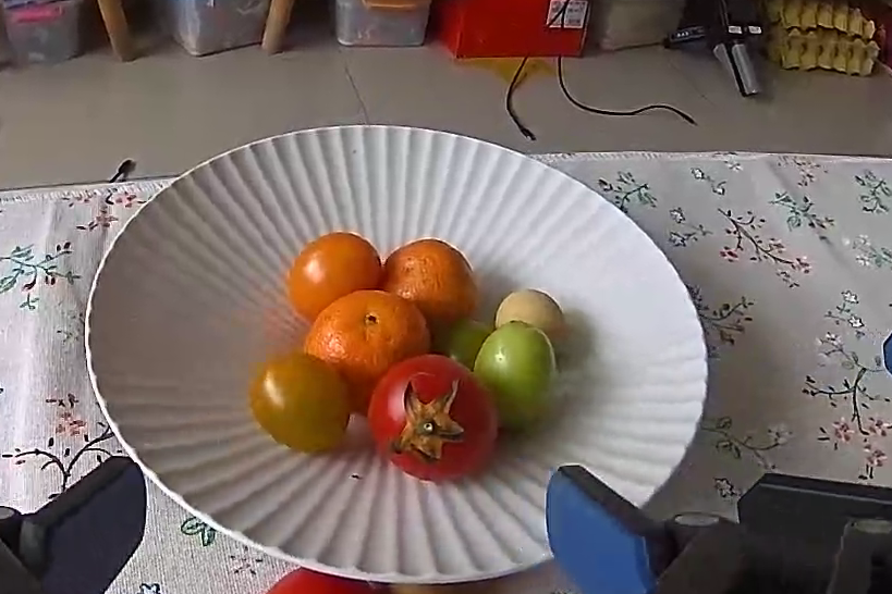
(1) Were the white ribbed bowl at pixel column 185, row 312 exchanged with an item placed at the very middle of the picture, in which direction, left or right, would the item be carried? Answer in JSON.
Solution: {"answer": "left"}
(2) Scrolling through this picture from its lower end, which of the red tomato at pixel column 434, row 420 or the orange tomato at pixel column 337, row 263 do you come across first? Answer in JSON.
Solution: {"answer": "the red tomato"}
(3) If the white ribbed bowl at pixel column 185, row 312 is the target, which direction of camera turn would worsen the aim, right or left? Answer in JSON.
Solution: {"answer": "right"}
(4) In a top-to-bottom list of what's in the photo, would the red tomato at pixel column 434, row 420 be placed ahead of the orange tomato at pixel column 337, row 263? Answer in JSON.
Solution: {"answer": "no"}
